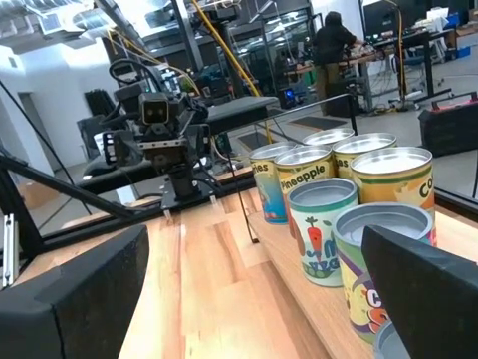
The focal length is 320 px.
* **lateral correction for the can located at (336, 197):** right
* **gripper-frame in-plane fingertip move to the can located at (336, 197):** 9 cm to the right and 6 cm down
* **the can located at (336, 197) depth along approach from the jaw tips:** 18 cm
